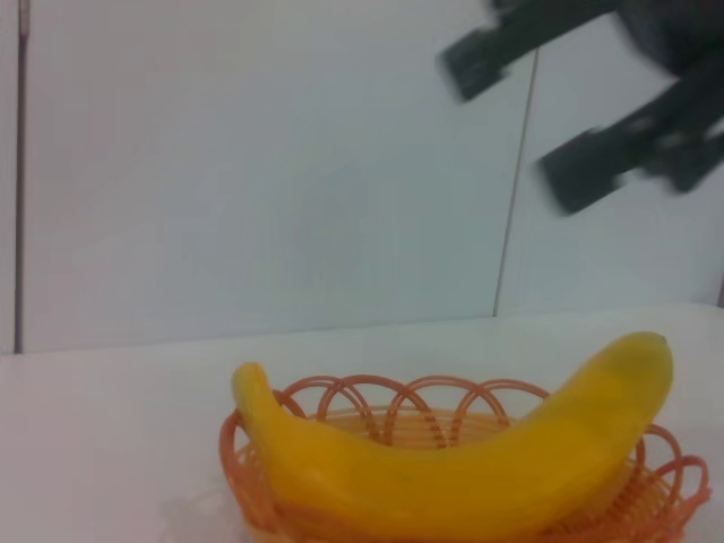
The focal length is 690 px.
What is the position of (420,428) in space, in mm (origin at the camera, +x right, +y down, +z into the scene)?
(28, 66, 296)

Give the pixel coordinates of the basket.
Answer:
(662, 503)

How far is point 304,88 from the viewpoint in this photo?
0.490 metres

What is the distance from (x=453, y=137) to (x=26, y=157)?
12.81 inches

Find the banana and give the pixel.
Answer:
(453, 475)

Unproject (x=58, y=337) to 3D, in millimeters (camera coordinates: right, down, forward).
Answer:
(-189, 40, 443)

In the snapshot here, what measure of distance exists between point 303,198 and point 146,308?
0.138 metres

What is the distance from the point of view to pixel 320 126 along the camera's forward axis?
19.88 inches

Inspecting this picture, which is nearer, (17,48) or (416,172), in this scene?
(17,48)

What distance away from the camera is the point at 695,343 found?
0.650 metres

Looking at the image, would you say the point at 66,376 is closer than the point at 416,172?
Yes

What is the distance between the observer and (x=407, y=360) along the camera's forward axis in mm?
492

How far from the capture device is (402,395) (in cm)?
30.1

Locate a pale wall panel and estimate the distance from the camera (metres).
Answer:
(283, 170), 0.498 metres

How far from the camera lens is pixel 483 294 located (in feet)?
2.127

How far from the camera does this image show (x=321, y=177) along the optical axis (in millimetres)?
517

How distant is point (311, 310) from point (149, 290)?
0.132 meters

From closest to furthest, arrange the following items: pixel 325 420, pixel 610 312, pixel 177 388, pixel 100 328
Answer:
pixel 325 420 < pixel 177 388 < pixel 100 328 < pixel 610 312

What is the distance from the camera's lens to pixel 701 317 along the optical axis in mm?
769

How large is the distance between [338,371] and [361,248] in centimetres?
13.5
